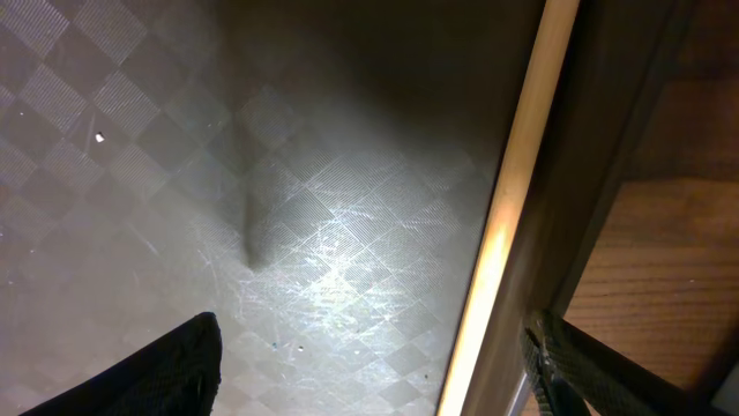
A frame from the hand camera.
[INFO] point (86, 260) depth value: 0.116 m
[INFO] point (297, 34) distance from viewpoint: 0.086 m
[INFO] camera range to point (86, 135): 0.098 m
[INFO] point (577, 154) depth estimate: 0.096 m
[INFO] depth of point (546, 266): 0.109 m
